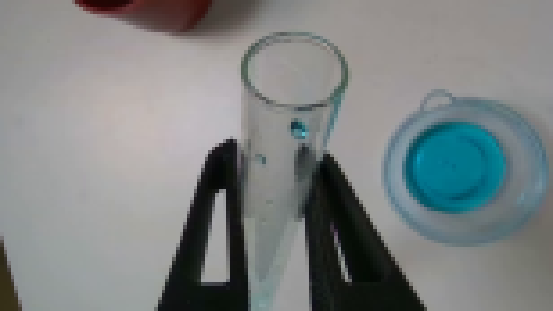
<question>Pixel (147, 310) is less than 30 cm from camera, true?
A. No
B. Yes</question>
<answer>A</answer>
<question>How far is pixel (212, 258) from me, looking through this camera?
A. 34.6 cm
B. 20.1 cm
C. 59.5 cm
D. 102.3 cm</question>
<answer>A</answer>
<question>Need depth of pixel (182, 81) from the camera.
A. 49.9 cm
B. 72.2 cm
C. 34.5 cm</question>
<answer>C</answer>
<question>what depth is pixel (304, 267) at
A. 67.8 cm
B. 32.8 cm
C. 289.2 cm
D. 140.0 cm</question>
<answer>B</answer>
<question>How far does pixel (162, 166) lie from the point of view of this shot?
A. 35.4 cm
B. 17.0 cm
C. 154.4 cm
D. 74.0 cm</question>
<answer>A</answer>
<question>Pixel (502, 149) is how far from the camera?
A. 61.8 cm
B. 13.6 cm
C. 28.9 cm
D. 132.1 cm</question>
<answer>C</answer>
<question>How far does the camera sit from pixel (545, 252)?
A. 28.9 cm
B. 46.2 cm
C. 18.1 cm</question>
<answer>A</answer>
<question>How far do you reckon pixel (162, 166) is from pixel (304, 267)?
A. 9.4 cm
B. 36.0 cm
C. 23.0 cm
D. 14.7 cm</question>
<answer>D</answer>
